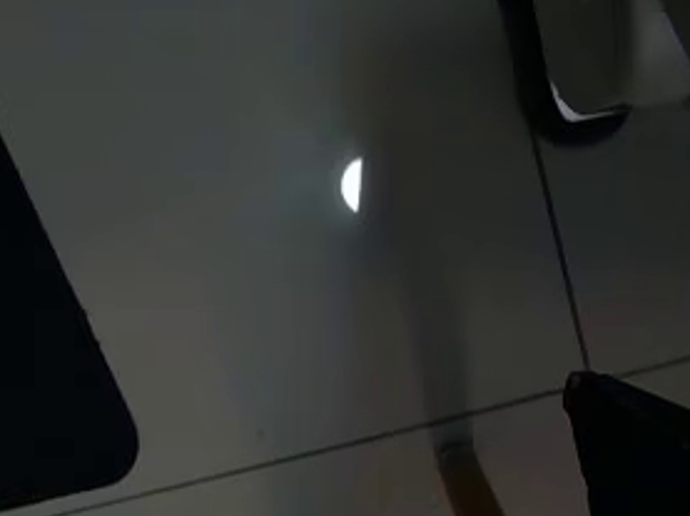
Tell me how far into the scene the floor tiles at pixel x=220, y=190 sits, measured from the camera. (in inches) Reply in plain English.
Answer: 25.0in, roughly.
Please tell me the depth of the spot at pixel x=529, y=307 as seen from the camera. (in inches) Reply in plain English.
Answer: The spot at pixel x=529, y=307 sits about 27.0in away.
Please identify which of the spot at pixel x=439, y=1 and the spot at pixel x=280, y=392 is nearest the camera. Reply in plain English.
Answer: Should be the spot at pixel x=439, y=1.
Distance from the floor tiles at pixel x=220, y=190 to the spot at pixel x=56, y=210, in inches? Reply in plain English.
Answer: Around 4.2in.
